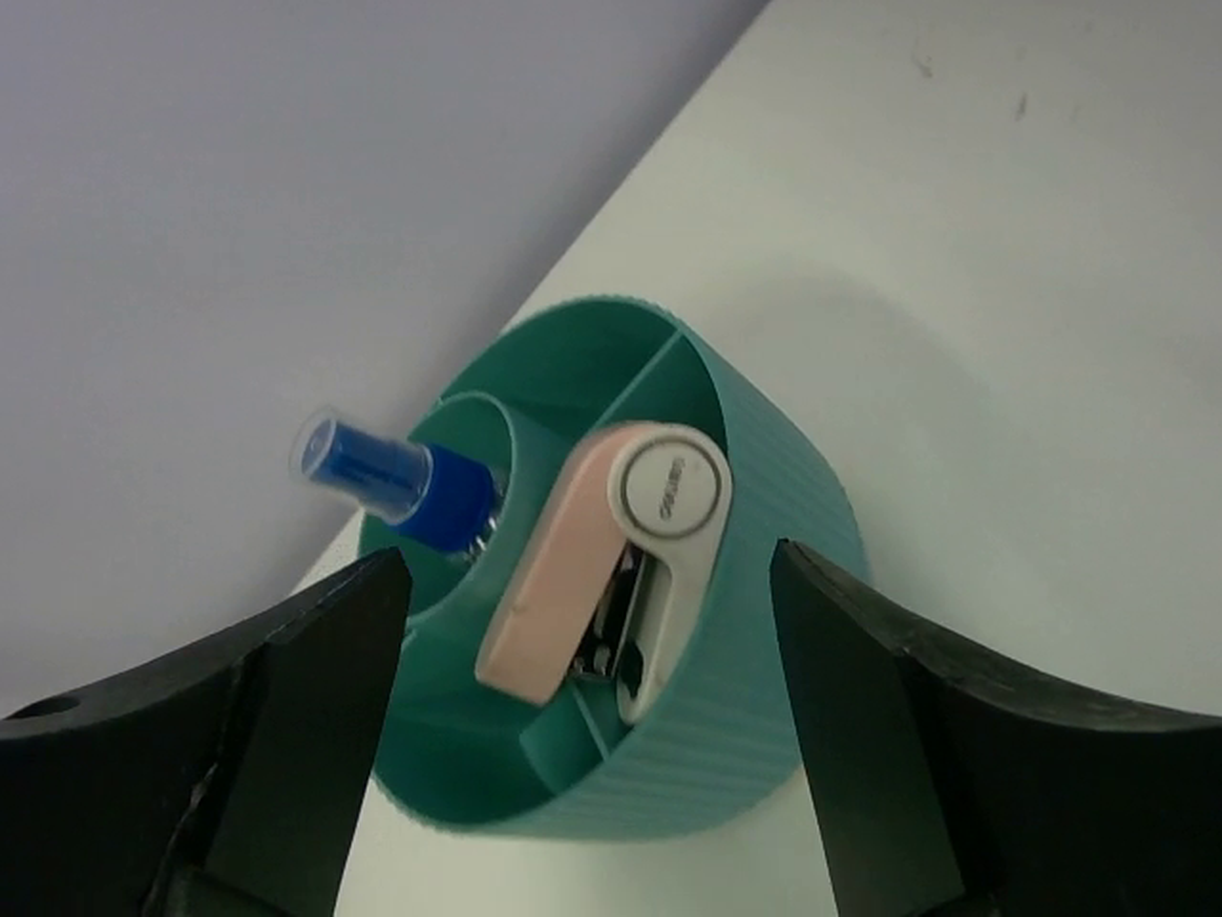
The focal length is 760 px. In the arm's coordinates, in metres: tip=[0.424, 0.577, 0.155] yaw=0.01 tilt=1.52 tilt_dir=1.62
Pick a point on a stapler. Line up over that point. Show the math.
Stapler: at (604, 597)
Spot straight below the gripper: (589, 562)
Gap right in the image ≈ -0.006 m
Gap up in the image ≈ -0.002 m
Image right, in the arm's axes = (cos(yaw), sin(yaw)) = (cos(0.01), sin(0.01)) = (1.000, 0.010)
Image up, in the arm's axes = (-sin(yaw), cos(yaw)) = (-0.010, 1.000)
Move = gap right · image right + gap up · image up = -0.006 · (1.000, 0.010) + (-0.002) · (-0.010, 1.000) = (-0.006, -0.002) m
Goal = tip + move = (0.424, 0.577) + (-0.006, -0.002) = (0.418, 0.575) m
Length of the move = √((-0.006)² + (-0.002)²) = 0.006 m
Already lined up (within 0.02 m)? 0.006 < 0.02, so yes
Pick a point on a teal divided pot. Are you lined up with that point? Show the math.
Teal divided pot: at (472, 759)
Spot straight below the gripper: (589, 562)
Gap right in the image ≈ -0.081 m
Gap up in the image ≈ -0.014 m
Image right, in the arm's axes = (cos(yaw), sin(yaw)) = (cos(0.01), sin(0.01)) = (1.000, 0.010)
Image up, in the arm's axes = (-sin(yaw), cos(yaw)) = (-0.010, 1.000)
Move = gap right · image right + gap up · image up = -0.081 · (1.000, 0.010) + (-0.014) · (-0.010, 1.000) = (-0.081, -0.015) m
Goal = tip + move = (0.424, 0.577) + (-0.081, -0.015) = (0.343, 0.562) m
Length of the move = √((-0.081)² + (-0.015)²) = 0.082 m
Lined up (within 0.02 m)? 0.082 ≥ 0.02, so no
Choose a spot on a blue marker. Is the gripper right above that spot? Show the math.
Blue marker: at (434, 495)
Spot straight below the gripper: (589, 562)
Gap right in the image ≈ -0.030 m
Gap up in the image ≈ 0.018 m
Image right, in the arm's axes = (cos(yaw), sin(yaw)) = (cos(0.01), sin(0.01)) = (1.000, 0.010)
Image up, in the arm's axes = (-sin(yaw), cos(yaw)) = (-0.010, 1.000)
Move = gap right · image right + gap up · image up = -0.030 · (1.000, 0.010) + 0.018 · (-0.010, 1.000) = (-0.030, 0.018) m
Goal = tip + move = (0.424, 0.577) + (-0.030, 0.018) = (0.394, 0.595) m
Length of the move = √((-0.030)² + 0.018²) = 0.035 m
Lined up (within 0.02 m)? 0.035 ≥ 0.02, so no
